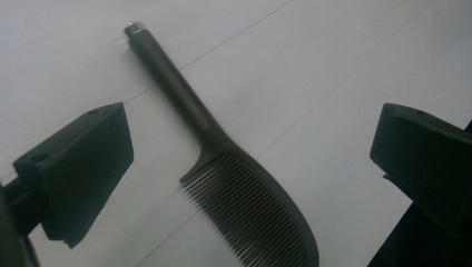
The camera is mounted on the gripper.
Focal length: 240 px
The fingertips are 7.3cm off the table.
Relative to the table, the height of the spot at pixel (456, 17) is 0.0cm.
